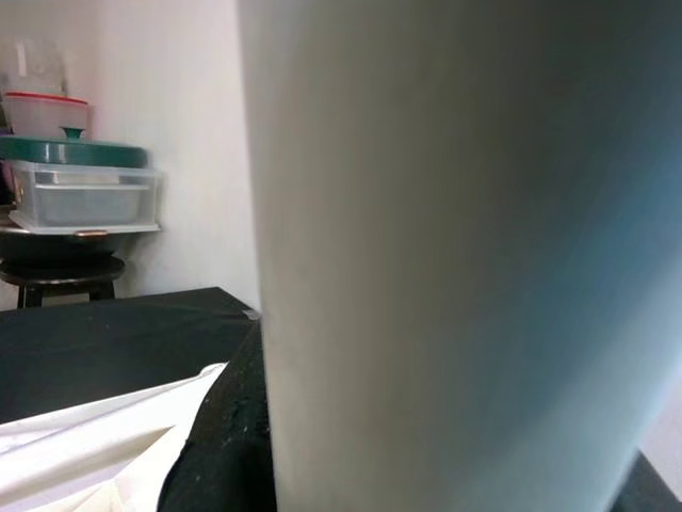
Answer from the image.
What's the camera's distance to point (3,217) (mm)?
=> 920 millimetres
Is it the case that point (148,323) is closer to the camera than point (97,173)? Write 1 for yes and 0 for no.
=> 1
Camera-to-point (439,112) range (mm)?
=> 46 millimetres
I need to know which of point (347,174) and point (214,307) is farther from the camera.
=> point (214,307)
